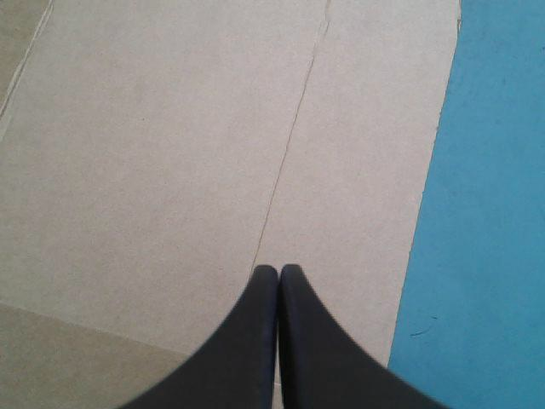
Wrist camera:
Who's farther from the camera here, the point at 203,380 or the point at 241,240? -> point at 241,240
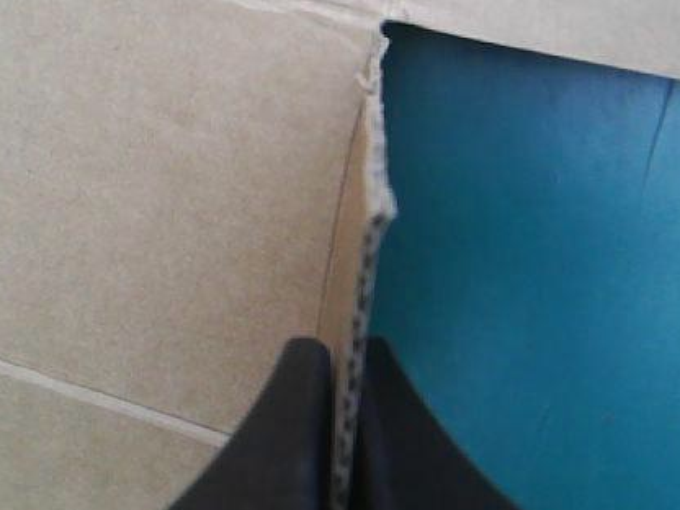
Who's farther from the camera here, the point at 424,486 or the point at 250,236? -> point at 250,236
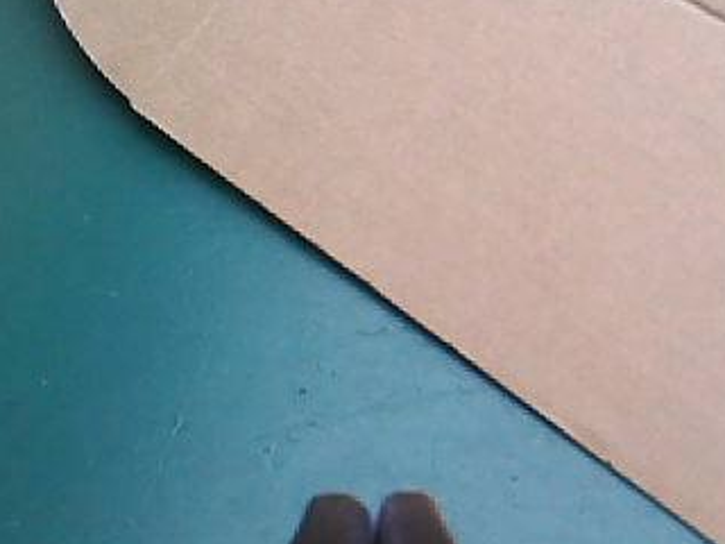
Who's farther from the camera here, the point at 105,5 or the point at 393,352? -> point at 105,5
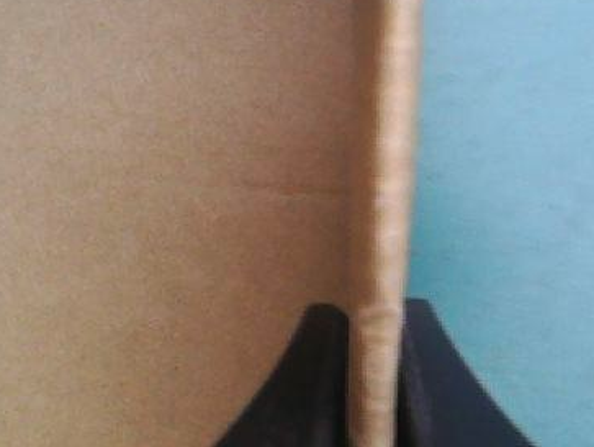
Who's farther from the camera here, the point at 409,408 or the point at 516,246? -> point at 516,246
